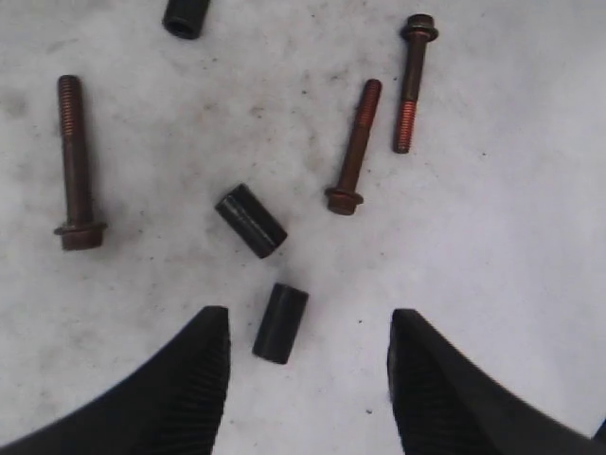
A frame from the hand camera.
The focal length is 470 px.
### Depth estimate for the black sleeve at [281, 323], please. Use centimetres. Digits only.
21.4

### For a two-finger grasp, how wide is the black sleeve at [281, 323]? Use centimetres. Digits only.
1.7

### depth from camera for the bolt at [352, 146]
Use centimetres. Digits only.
23.9

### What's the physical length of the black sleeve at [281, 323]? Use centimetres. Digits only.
3.4

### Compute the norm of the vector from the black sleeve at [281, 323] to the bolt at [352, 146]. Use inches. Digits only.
3.7

